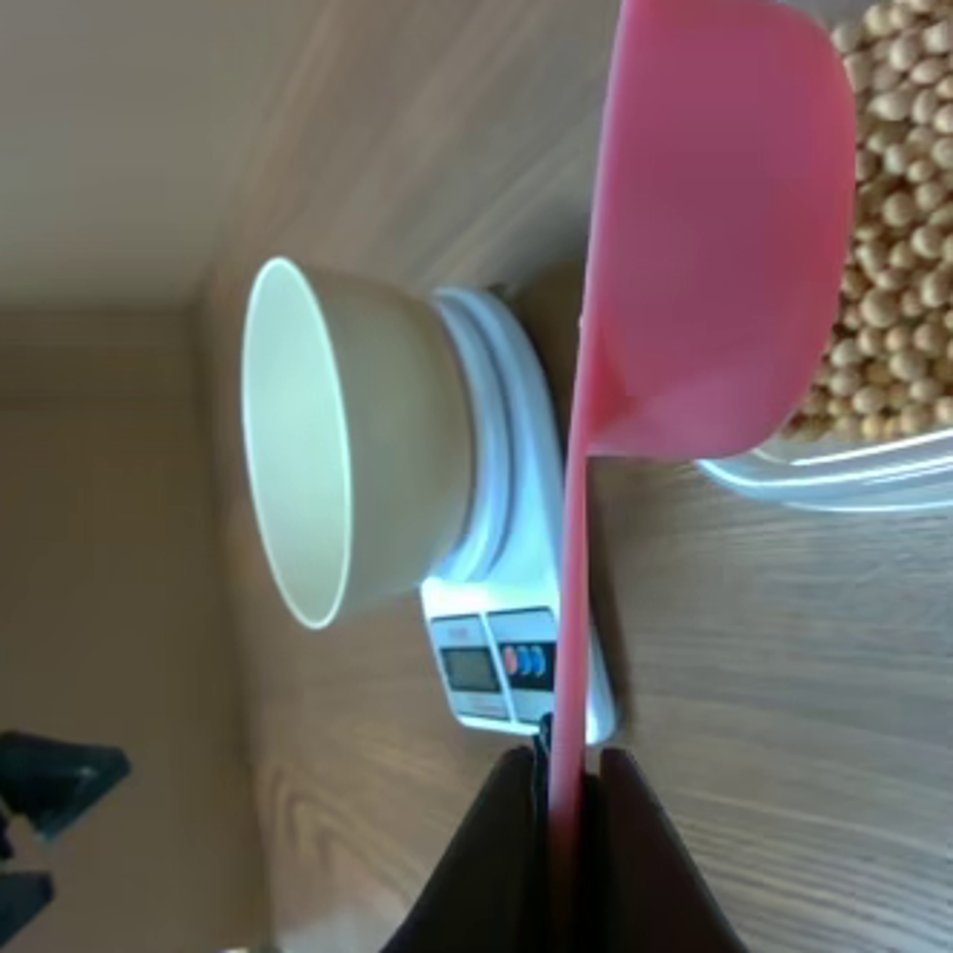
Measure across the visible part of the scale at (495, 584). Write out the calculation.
Physical span: about 21.7 cm
Opposite edges: (487, 293), (493, 729)
Span in pixels = sqrt((493 - 487)^2 + (729 - 293)^2) = 436 px
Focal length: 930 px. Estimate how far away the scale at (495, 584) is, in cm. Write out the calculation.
Depth = focal length * physical span / span in pixels = 930 * 21.7 / 436 = 46.3 cm
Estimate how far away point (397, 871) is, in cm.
67.7
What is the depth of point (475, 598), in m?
0.458
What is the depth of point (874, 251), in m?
0.203
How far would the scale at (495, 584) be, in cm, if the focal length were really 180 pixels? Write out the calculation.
Depth = focal length * physical span / span in pixels = 180 * 21.7 / 436 = 9.0 cm
